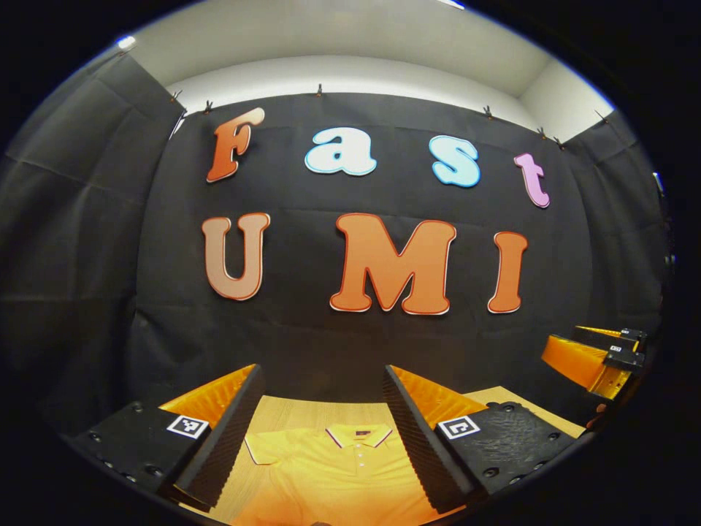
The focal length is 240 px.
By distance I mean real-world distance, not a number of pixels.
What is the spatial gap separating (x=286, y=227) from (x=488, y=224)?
697mm

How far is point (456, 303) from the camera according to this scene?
0.704 m

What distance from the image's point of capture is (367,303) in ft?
2.286

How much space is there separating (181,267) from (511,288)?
1202 millimetres

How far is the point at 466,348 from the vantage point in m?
0.699

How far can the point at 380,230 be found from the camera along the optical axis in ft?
2.304

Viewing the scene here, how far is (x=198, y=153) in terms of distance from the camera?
30.10 inches

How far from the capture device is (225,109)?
79.6 cm

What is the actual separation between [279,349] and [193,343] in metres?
0.336

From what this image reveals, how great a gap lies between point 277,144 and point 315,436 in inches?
43.41

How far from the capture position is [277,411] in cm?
56.9

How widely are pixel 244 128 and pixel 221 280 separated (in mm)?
719

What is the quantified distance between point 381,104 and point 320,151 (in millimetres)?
415

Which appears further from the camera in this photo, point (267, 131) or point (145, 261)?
point (267, 131)

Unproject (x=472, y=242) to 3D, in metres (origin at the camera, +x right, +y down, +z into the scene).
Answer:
(0.416, -0.080, 0.711)

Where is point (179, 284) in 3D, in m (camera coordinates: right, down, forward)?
(-0.611, 0.087, 0.672)

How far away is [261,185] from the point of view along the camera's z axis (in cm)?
73.0

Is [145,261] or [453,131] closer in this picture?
[145,261]

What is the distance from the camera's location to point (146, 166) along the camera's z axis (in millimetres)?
627

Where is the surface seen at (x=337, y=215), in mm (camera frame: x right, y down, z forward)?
(-38, -172, 723)
